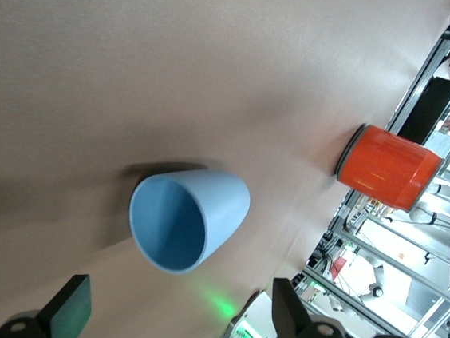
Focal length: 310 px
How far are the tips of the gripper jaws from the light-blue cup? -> Roughly 13.7 centimetres
